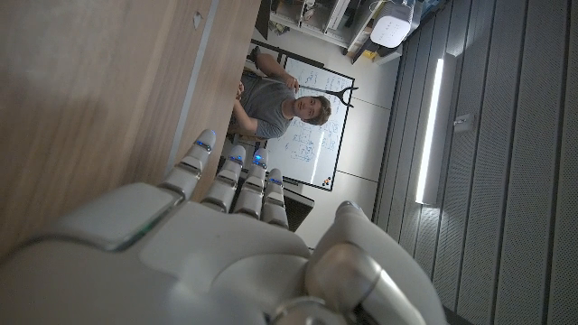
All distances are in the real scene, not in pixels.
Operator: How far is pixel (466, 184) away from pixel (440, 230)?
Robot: Straight-line distance, pixel (466, 184) to pixel (440, 230): 36.8 cm.
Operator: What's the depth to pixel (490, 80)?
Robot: From the lens, pixel (490, 80) is about 142.9 cm away.
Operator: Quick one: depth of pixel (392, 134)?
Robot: The camera sees pixel (392, 134) at a depth of 235.8 cm.
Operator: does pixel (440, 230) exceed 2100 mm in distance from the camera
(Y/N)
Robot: N
